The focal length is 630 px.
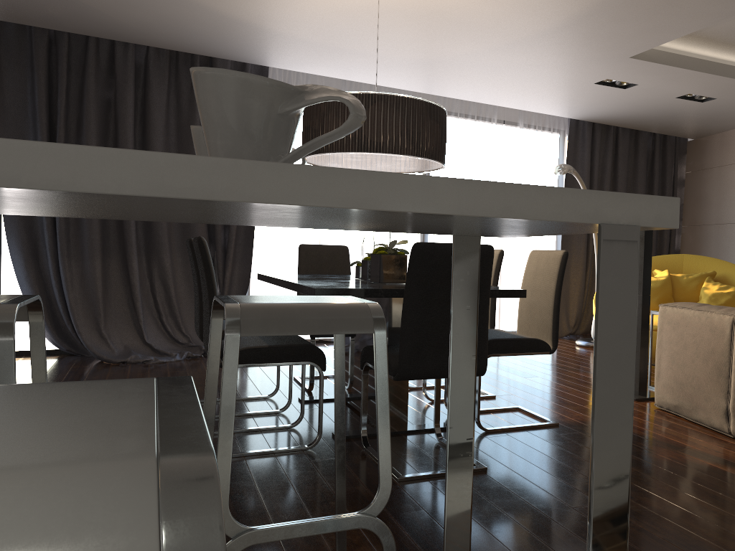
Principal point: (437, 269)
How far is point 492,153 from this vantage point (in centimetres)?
720

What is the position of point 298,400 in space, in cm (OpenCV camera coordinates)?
(-84, 80, 385)

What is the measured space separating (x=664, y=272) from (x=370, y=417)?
3.80 meters

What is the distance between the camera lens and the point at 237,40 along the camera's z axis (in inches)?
189

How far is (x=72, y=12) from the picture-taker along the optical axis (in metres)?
4.33

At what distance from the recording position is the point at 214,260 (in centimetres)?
573

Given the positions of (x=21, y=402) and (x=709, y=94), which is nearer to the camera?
(x=21, y=402)

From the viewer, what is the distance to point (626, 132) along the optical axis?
25.2 feet

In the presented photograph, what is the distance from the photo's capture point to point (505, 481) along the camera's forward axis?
2573 millimetres

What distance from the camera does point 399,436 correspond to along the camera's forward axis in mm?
3162

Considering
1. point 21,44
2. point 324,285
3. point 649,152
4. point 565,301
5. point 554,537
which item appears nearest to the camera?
point 554,537

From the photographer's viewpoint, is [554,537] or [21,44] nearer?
[554,537]

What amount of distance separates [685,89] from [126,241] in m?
5.02

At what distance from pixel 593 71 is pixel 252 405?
380cm

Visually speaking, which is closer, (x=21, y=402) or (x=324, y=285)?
(x=21, y=402)

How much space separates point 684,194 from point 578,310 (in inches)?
91.2

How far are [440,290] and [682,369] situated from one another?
181 cm

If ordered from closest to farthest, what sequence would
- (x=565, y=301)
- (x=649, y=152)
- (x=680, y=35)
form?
(x=680, y=35) < (x=565, y=301) < (x=649, y=152)

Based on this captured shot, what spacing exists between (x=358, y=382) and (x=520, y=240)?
4.20 meters

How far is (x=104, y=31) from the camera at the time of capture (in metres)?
4.69

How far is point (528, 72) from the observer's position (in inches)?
213

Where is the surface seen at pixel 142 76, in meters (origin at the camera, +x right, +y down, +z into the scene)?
(-2.46, -1.61, 5.28)

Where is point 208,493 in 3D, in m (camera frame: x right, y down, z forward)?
(-0.12, 0.12, 0.33)
